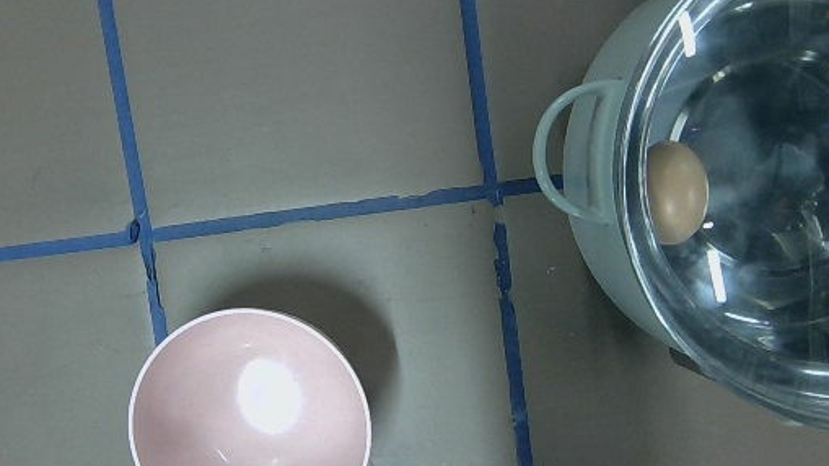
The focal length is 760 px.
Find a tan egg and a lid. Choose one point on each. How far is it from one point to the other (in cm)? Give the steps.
Tan egg: at (676, 175), depth ≈ 41.9 cm
Lid: at (763, 69), depth ≈ 44.8 cm
Offset in the image plane ≈ 9.1 cm
Depth offset = 44.8 - 41.9 = 2.9 cm
Distance = √(offset in the image plane² + depth offset²) = √(9.1² + 2.9²) = 9.6 cm
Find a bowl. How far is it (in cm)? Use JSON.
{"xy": [250, 414], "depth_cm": 52.1}
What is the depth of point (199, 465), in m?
0.502
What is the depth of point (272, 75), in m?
0.506
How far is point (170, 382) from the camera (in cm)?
48.6
